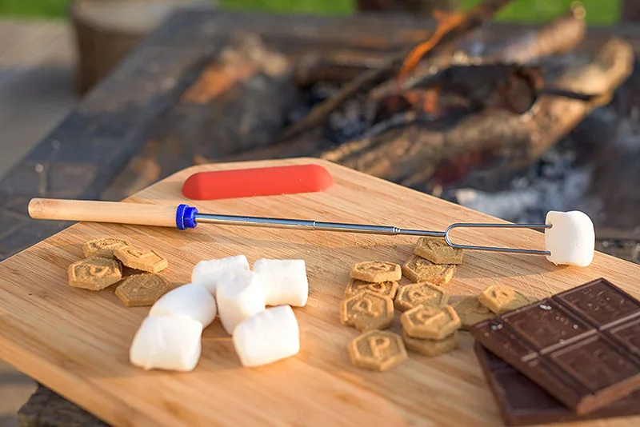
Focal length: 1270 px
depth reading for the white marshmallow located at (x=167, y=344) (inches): 23
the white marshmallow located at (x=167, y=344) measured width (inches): 1
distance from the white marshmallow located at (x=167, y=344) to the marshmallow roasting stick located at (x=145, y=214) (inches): 5
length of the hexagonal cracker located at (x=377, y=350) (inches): 1
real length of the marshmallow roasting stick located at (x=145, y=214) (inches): 12
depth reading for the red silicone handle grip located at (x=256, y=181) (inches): 29
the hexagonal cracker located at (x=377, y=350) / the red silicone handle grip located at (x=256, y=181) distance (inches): 7
